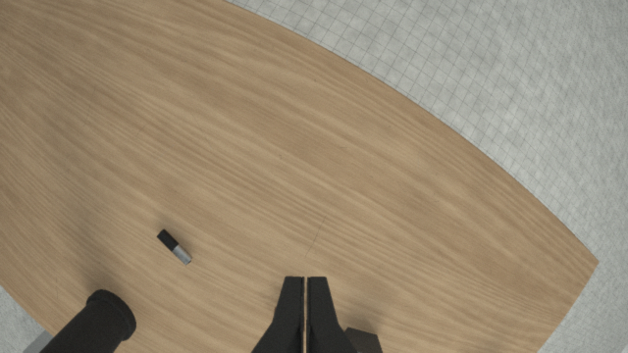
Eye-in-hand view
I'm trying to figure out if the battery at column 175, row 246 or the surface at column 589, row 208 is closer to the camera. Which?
The battery at column 175, row 246.
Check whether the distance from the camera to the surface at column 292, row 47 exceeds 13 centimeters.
Yes.
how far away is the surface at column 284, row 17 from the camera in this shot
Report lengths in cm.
95.1 centimeters.
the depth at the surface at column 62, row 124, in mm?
287 millimeters.
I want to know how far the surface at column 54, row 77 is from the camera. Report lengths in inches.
10.7 inches.
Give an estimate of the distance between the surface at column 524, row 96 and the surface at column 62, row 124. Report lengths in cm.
152.1 centimeters.
